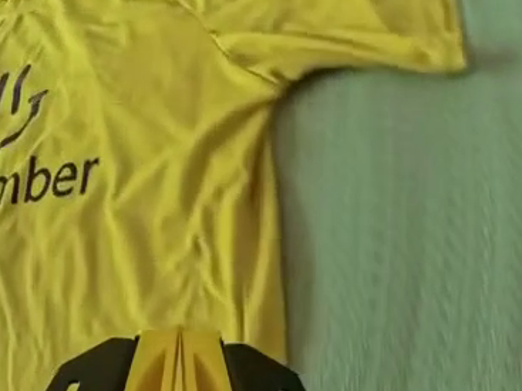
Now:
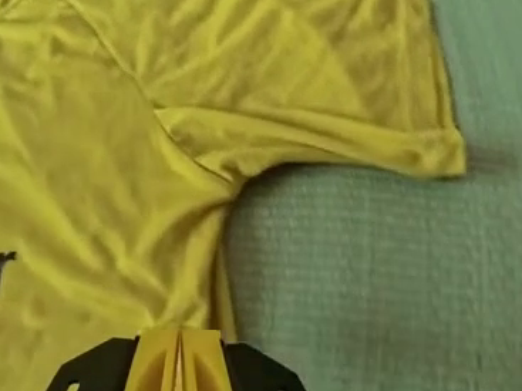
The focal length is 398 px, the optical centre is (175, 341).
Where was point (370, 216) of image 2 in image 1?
[392, 107]
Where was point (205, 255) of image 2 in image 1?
[254, 139]
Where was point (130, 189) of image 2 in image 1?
[195, 98]
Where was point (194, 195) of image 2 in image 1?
[247, 96]
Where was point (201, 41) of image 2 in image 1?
out of view
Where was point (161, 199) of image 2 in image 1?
[220, 102]
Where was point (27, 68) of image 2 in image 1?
[102, 14]
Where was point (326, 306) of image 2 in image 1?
[358, 176]
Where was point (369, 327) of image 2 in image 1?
[394, 192]
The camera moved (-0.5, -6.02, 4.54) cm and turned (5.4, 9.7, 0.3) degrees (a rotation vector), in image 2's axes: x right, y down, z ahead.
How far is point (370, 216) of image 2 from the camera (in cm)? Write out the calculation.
Same point in image 1: (392, 107)
Lens distortion: too large to triangulate
Depth ≈ 18.8 cm
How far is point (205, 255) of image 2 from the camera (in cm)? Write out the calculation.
Same point in image 1: (254, 139)
Lens distortion: too large to triangulate
Depth ≈ 20.9 cm
